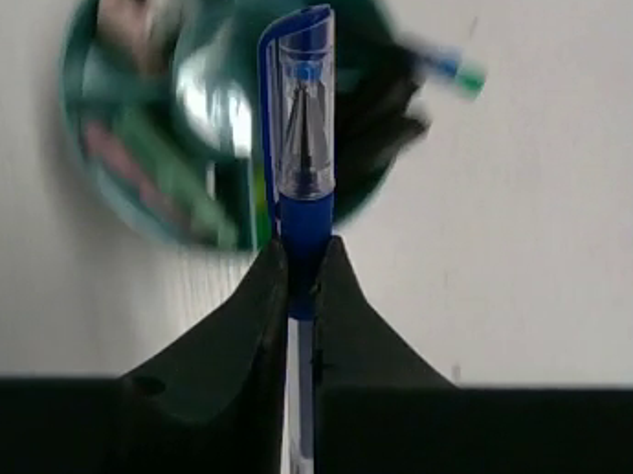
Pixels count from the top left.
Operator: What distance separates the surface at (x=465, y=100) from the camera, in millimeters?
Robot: 431
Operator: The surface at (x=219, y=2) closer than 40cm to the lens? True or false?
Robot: True.
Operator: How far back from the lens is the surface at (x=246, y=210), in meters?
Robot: 0.319
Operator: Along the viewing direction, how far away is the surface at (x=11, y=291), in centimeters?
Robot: 37.3
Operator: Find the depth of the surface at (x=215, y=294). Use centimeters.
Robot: 39.6
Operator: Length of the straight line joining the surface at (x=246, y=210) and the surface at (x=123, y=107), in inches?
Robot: 2.7
